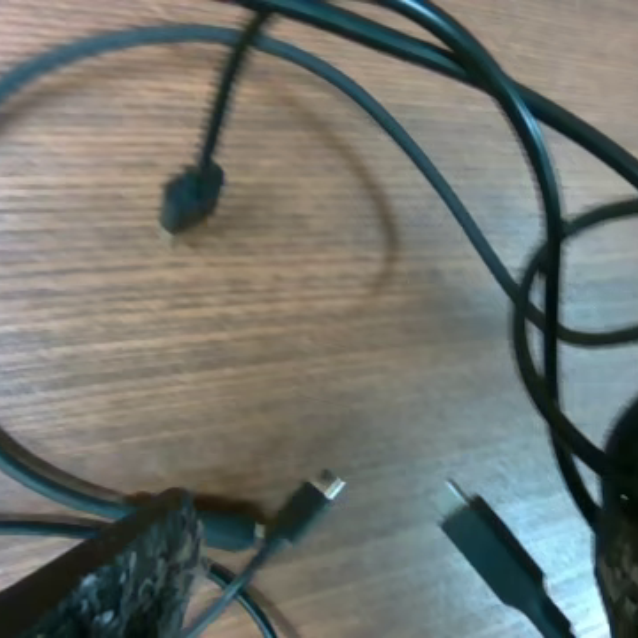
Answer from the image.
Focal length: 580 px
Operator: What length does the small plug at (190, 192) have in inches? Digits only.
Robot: 0.8
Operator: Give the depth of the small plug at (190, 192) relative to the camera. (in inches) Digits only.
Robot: 6.1
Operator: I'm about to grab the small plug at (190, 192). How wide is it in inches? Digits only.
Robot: 0.5
